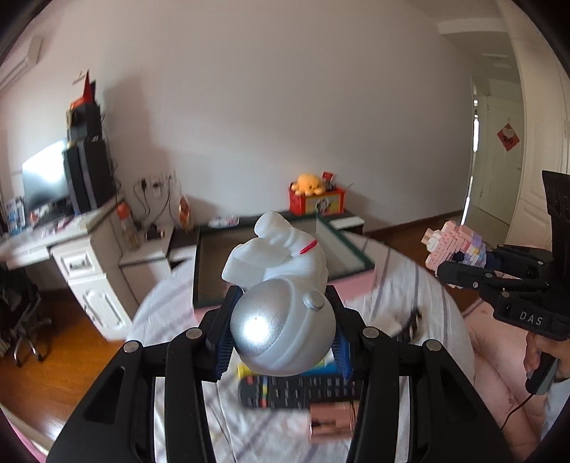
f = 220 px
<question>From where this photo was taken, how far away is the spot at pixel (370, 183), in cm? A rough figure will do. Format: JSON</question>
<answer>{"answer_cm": 169}</answer>
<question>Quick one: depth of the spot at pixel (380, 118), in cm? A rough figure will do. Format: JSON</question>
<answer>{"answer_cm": 147}</answer>
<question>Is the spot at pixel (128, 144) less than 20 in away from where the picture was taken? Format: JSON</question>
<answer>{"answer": false}</answer>
